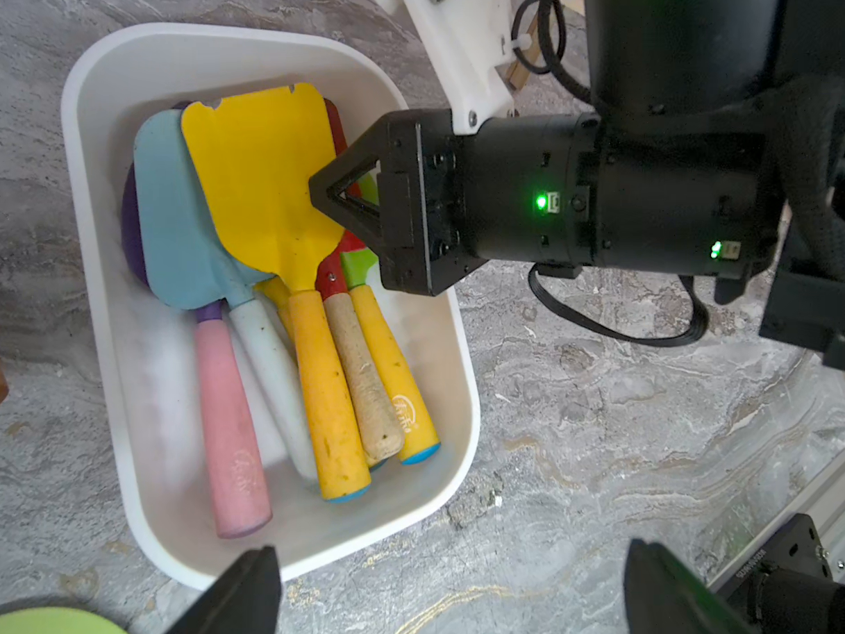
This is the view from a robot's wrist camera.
### To get the yellow shovel at pixel 260,176 centred in the shot as soon as possible, should the camera turn left or right?
Left.

### Which edge of the yellow shovel at pixel 260,176, left or right as the camera sees it, should a person grab to hold it at the end nearest the gripper?
Right.

